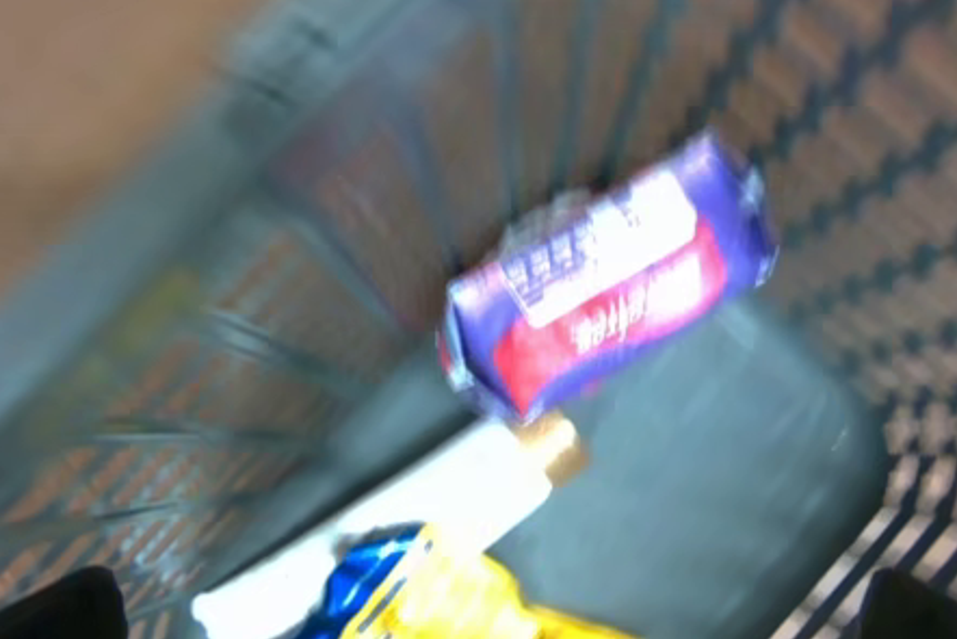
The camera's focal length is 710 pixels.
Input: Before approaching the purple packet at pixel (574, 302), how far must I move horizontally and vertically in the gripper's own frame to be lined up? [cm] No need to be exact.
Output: You'd move 4 centimeters to the right and 2 centimeters down.
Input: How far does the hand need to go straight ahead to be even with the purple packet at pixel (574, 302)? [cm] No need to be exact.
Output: Something like 17 centimeters.
